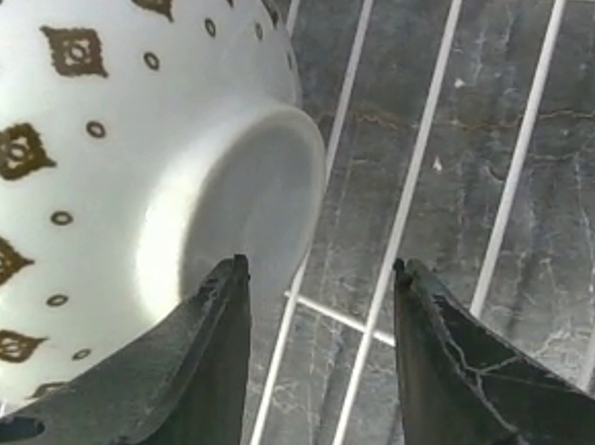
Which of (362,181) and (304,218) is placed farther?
(362,181)

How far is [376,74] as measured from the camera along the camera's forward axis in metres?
0.25

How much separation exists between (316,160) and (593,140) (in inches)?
3.18

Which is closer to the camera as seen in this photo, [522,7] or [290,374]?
[522,7]

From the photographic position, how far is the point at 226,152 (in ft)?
0.44

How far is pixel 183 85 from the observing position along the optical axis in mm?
133

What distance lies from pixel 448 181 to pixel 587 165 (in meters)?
0.04

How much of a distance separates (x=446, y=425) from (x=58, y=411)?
3.9cm

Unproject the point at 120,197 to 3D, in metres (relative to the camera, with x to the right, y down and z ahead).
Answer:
(-0.028, -0.004, 0.128)

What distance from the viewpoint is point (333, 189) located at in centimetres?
25.8

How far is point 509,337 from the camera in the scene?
0.21m

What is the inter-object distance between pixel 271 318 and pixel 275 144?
0.14 metres

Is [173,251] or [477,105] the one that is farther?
[477,105]

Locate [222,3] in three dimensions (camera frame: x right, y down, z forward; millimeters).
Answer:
(-13, -40, 144)

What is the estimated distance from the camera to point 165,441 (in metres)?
0.07

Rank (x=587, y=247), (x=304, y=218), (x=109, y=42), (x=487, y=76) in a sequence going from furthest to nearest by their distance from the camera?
(x=487, y=76)
(x=587, y=247)
(x=304, y=218)
(x=109, y=42)

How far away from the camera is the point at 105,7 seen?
0.419 feet

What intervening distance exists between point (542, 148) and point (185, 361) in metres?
0.14

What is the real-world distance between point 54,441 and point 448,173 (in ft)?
0.57

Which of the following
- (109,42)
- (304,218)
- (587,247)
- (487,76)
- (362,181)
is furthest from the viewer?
(362,181)

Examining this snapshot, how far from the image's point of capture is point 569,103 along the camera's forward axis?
0.20 m

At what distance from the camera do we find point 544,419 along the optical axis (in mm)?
77

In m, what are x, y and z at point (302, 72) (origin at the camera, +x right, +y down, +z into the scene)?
(0.002, -0.051, 0.271)
